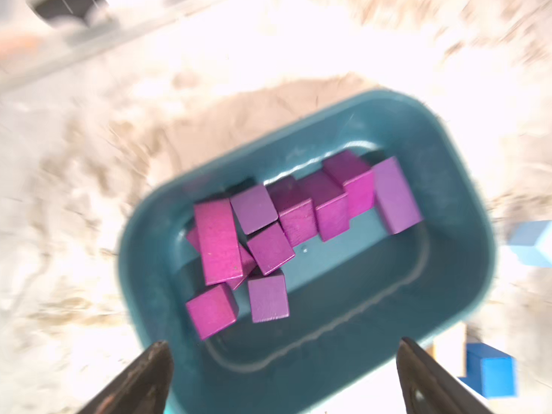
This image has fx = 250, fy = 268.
What is the depth value of the storage bin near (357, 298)?
22.6 centimetres
left or right to line up w/ the storage bin?
right
